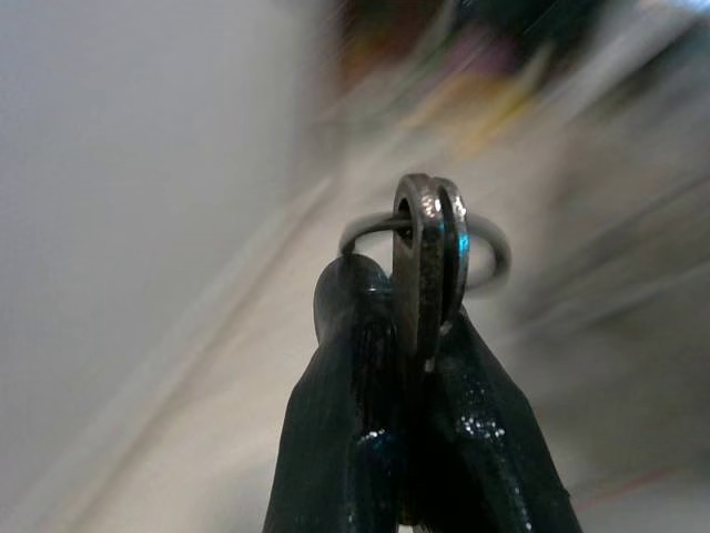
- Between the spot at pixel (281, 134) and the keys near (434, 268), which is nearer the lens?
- The keys near (434, 268)
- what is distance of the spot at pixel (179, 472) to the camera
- 76.4 cm
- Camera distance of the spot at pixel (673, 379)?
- 79.5 cm
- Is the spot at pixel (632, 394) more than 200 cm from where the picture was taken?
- No
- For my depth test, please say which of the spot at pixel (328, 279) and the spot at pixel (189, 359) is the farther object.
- The spot at pixel (189, 359)
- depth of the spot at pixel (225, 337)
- 89.6 cm
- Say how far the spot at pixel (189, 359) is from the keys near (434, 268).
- 82.5 cm
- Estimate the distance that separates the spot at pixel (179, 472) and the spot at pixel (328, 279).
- 80.7 cm
